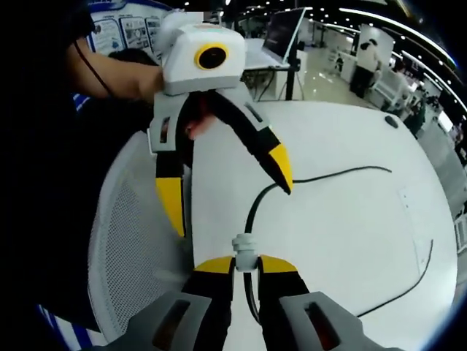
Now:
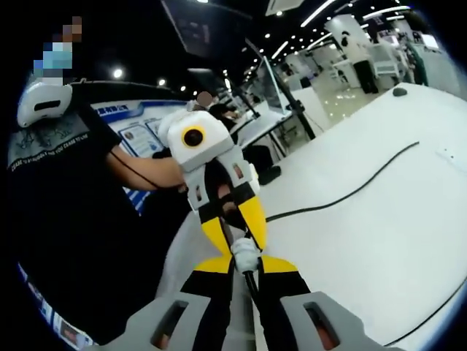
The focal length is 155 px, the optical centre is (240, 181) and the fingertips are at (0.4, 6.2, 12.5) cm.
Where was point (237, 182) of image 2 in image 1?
[258, 125]
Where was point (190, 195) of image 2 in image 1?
[153, 126]
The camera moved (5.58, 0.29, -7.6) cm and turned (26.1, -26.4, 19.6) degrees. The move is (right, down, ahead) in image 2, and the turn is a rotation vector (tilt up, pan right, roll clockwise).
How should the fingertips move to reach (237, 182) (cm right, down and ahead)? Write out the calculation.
In image 1: (258, 125)
Lens distortion: small
With the camera's turn undone = (258, 125) rotated by (-26.1, 26.4, -19.6) degrees = (325, 179)
Parallax in x = 325 - 237 = 88 px
Pixels from centre = 325 - 240 = 85 px
Depth = (focal length × move right - pixels from centre × move ahead) / parallax = (155 × 5.58 - 85 × (-7.6)) / 88 = (864.9 - (-646)) / 88 = 1510.9 / 88 = 17.2 cm
Right of the camera = (x - centre x) × depth / focal length = (237 - 240) × 17.2 / 155 = -0.3 cm
Down from the camera = (y - centre y) × depth / focal length = (182 - 181) × 17.2 / 155 = 0.1 cm
Offset = (right, down, depth) - fingertips = (-0.3, 0.1, 17.2) - (0.4, 6.2, 12.5) = (-0.7, -6.1, 4.7) cm
Is that point where the fingertips would close? no
